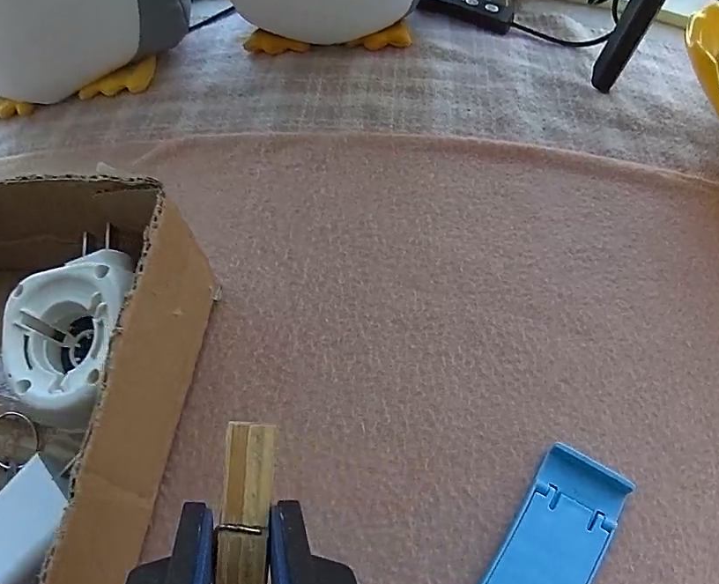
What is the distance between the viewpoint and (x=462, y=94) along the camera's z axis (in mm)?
295

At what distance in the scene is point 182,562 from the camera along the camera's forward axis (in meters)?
0.084

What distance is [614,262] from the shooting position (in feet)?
0.749

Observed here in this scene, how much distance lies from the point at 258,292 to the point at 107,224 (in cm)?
7.0

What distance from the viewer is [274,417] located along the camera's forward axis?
0.200m

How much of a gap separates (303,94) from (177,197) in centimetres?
9.8

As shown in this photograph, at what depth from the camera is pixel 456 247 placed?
23.6cm

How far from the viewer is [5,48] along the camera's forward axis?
287 millimetres

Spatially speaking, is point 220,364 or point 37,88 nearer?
point 220,364

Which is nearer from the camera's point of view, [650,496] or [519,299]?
[650,496]

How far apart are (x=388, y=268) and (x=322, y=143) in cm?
8.4

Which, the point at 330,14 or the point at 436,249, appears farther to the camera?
the point at 330,14

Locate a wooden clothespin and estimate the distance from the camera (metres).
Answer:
(242, 542), 0.106 metres

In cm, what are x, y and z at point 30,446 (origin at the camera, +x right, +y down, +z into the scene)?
(-13.7, 6.3, 19.2)

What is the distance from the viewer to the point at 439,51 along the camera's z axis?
12.48 inches

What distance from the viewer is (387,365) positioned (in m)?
0.209

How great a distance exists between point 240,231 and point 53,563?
0.558 feet

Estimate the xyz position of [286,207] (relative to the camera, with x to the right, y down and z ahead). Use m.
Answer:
(-0.033, -0.040, 0.254)
